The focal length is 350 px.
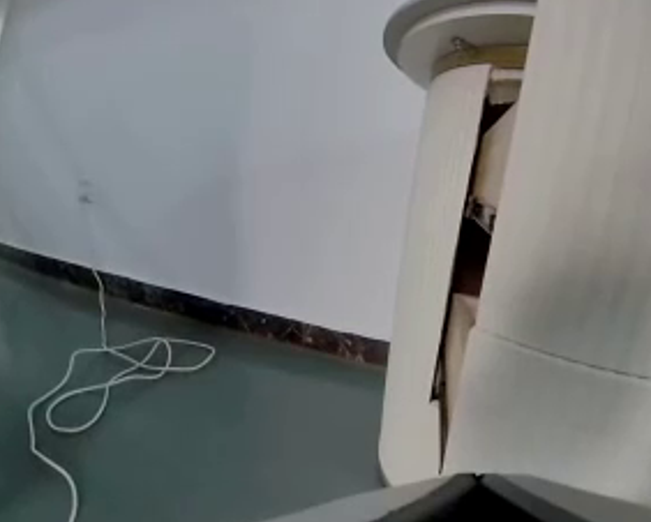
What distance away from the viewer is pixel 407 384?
0.49m

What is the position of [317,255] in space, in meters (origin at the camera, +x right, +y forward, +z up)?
(-0.024, 1.053, 0.017)

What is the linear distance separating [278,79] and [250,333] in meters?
0.78

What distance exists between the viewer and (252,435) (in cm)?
73.9

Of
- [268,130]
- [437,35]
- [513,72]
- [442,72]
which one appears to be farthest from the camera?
[268,130]

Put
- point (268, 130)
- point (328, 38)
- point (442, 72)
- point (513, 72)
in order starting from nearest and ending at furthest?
point (513, 72), point (442, 72), point (328, 38), point (268, 130)

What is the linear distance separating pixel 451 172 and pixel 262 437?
655 mm

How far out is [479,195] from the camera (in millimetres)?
366

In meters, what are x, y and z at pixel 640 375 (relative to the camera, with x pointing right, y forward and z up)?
(0.163, 0.127, -0.060)

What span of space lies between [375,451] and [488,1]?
770mm

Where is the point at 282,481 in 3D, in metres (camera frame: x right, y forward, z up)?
(-0.106, 0.611, -0.402)

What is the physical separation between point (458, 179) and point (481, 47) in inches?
6.31

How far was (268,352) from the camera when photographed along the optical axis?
3.591ft

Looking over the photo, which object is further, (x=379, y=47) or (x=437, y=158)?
(x=379, y=47)

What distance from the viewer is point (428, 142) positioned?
0.44 meters

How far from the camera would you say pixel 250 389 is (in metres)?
0.91

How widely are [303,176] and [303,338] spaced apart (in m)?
0.48

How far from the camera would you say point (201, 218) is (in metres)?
1.21

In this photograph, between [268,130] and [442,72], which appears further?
[268,130]

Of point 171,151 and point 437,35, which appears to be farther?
point 171,151

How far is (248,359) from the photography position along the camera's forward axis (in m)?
1.05

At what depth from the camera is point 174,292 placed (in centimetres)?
132.2

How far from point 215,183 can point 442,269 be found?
930 millimetres
